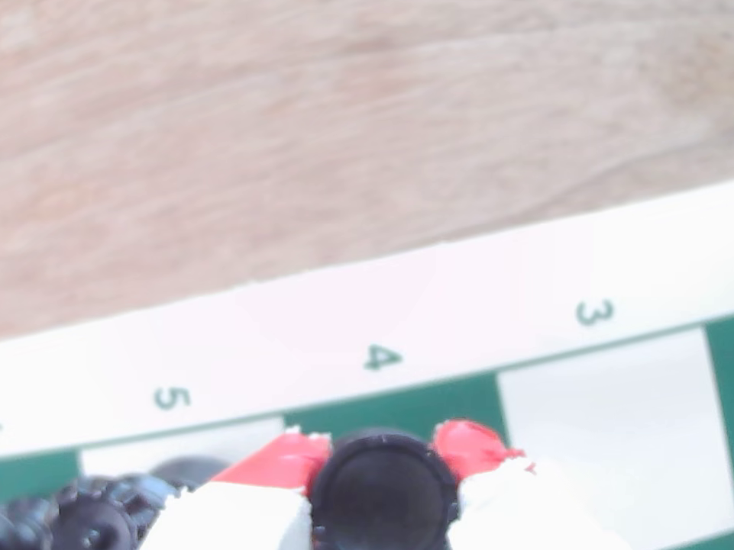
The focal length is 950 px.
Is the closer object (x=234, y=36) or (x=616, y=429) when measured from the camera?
(x=616, y=429)

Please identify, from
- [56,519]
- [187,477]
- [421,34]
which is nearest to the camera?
[56,519]

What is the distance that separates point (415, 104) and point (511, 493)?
91mm

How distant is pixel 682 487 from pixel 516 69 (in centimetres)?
8.3

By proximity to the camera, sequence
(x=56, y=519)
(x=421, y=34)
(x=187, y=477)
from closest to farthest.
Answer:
1. (x=56, y=519)
2. (x=187, y=477)
3. (x=421, y=34)

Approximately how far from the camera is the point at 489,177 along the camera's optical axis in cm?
16.8

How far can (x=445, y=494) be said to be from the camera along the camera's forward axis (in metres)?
0.108

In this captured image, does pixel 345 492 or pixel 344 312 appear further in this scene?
pixel 344 312

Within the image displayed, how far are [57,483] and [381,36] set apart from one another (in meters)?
0.104

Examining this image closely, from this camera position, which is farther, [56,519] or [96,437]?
[96,437]

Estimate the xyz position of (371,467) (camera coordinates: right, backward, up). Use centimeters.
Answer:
(0.1, -11.0, -2.3)

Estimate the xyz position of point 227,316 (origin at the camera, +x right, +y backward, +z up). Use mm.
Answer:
(-24, -165, -7)

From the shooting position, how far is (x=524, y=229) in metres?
0.165

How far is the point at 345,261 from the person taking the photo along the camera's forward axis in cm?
16.6

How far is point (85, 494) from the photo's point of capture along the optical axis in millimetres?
110

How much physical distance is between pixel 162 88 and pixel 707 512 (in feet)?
0.423

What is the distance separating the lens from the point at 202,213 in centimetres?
17.1

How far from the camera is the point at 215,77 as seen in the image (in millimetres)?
177

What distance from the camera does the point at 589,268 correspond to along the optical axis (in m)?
0.162

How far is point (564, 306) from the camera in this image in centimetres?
16.1

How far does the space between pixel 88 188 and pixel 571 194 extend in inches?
3.55

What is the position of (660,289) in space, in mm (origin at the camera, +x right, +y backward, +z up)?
(52, -160, -3)

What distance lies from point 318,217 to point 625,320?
0.057m
